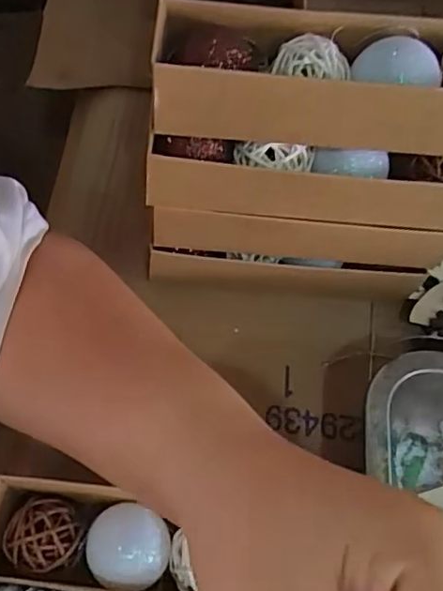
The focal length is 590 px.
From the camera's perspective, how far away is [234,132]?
0.262 meters

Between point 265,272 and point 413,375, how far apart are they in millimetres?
99

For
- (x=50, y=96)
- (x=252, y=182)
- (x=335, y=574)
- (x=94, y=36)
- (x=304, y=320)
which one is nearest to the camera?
(x=335, y=574)

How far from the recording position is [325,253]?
333 millimetres

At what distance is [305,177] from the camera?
27.1 centimetres

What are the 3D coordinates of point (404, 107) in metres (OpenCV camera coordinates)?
(0.074, -0.076, 0.245)

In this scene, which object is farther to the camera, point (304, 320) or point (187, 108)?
point (304, 320)

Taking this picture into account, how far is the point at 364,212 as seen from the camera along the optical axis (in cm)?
29.5

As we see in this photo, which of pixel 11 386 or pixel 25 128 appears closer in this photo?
pixel 11 386

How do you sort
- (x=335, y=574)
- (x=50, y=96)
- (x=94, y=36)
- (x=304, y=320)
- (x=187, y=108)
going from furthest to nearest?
(x=50, y=96)
(x=94, y=36)
(x=304, y=320)
(x=187, y=108)
(x=335, y=574)

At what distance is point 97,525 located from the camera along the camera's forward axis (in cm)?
26.8

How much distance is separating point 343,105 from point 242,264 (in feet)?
0.386

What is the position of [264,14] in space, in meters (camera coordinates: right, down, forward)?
(0.018, -0.120, 0.254)

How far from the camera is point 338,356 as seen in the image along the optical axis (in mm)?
357

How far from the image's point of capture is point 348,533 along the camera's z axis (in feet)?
0.482

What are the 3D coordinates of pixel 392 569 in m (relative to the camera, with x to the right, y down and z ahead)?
(0.040, 0.065, 0.139)

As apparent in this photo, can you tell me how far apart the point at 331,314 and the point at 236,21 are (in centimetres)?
18.2

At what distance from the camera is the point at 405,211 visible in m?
0.293

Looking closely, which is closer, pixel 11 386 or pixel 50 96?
pixel 11 386

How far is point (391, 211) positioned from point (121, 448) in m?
0.175

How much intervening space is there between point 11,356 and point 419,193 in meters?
0.200

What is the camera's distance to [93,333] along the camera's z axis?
0.243 m

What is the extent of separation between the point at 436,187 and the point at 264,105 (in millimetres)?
91
